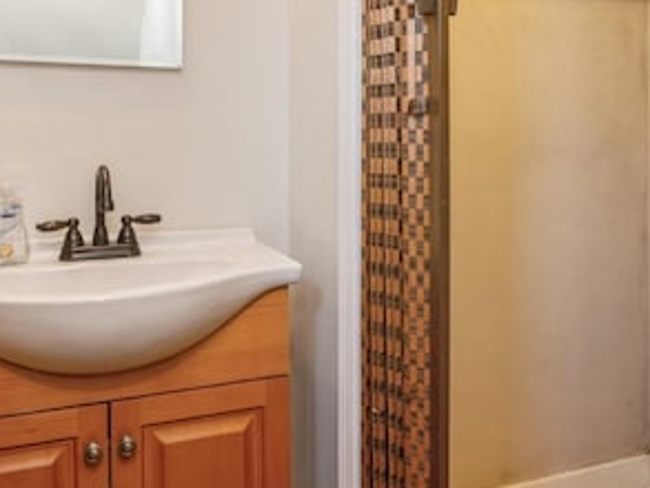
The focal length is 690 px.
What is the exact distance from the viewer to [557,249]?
208cm

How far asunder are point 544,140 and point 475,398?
2.56 ft

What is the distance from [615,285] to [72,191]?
5.32 ft

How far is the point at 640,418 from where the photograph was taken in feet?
7.35

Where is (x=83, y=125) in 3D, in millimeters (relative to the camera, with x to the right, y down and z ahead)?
(-550, -272, 1537)

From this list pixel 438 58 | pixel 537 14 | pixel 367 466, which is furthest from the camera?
pixel 537 14

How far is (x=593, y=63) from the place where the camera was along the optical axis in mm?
2057

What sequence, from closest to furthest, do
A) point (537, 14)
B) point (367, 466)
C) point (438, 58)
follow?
1. point (438, 58)
2. point (367, 466)
3. point (537, 14)

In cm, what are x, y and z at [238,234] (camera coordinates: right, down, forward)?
(-21, -3, 168)

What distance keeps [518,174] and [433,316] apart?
95 centimetres

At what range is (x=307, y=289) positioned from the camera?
62.0 inches

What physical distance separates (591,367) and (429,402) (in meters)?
1.13

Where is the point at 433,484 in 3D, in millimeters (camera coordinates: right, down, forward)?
(185, 406, 1207)

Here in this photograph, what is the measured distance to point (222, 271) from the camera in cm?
126

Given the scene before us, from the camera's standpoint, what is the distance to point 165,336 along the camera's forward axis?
117 centimetres

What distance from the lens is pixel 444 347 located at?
1.19 metres

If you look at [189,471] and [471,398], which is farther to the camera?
[471,398]

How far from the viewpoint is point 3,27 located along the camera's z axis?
1.45 m

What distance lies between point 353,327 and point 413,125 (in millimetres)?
427

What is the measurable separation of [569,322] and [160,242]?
125 cm

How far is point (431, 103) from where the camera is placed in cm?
116

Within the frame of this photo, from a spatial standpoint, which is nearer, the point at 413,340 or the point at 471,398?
the point at 413,340

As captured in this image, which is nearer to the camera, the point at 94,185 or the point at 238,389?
the point at 238,389
